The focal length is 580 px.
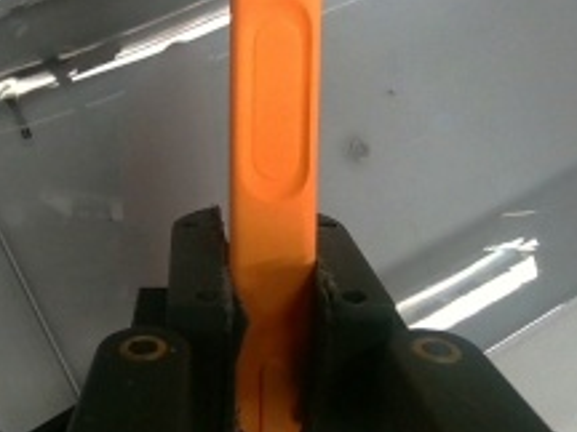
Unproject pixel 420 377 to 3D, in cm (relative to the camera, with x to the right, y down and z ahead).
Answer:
(1.5, 1.9, 7.1)

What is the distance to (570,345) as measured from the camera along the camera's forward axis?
8.87 inches

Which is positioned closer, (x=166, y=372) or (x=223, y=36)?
(x=166, y=372)

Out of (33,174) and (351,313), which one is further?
(33,174)

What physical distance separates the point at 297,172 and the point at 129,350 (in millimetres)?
35

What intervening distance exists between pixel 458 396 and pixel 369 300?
0.02 meters

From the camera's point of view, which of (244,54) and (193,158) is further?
(193,158)

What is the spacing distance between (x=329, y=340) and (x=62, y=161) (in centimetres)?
11.6

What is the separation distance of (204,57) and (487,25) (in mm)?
104

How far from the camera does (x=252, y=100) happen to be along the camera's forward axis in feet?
0.28

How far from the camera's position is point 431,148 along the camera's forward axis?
20.7cm

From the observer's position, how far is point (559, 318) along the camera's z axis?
224mm

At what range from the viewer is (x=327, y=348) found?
80mm

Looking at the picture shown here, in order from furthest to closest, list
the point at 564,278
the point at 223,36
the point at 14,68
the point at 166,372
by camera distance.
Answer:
the point at 564,278
the point at 223,36
the point at 14,68
the point at 166,372

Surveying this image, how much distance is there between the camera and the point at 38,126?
0.532 feet

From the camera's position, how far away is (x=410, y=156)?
204 millimetres

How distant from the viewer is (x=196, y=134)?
0.586 ft

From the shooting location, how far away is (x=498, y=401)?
6.7 centimetres

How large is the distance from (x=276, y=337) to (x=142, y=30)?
0.12m

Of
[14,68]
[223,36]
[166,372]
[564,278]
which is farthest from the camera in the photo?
[564,278]

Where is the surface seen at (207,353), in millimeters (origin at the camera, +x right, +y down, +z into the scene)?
(-11, 19, 78)

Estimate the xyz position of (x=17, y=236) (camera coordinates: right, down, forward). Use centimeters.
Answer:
(-7.9, 0.6, 15.9)

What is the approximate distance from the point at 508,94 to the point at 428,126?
1.37 inches
